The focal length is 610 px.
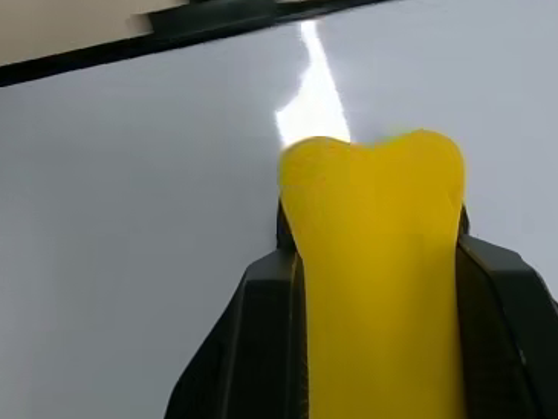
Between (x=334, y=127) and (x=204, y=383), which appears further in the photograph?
(x=334, y=127)

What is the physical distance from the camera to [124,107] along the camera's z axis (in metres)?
0.13

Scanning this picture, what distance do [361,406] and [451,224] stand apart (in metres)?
0.03

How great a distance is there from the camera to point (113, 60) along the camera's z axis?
131mm

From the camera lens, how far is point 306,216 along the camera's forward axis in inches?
3.84

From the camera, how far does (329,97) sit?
0.13 metres

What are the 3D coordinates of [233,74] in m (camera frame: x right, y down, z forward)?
(-0.010, -0.029, 0.131)

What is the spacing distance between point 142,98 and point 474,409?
0.09 meters

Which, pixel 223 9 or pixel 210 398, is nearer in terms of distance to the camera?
pixel 210 398

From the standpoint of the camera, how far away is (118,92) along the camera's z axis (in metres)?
0.13

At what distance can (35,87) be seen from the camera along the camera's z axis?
0.422 feet

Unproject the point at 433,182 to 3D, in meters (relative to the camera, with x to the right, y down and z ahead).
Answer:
(0.025, -0.004, 0.098)

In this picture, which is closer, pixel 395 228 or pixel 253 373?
pixel 253 373

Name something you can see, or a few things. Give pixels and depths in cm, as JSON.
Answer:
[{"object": "yellow eraser", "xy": [373, 202], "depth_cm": 9.7}]

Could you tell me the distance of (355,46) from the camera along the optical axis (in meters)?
0.13

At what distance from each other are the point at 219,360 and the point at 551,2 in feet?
0.37

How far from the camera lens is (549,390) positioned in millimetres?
62
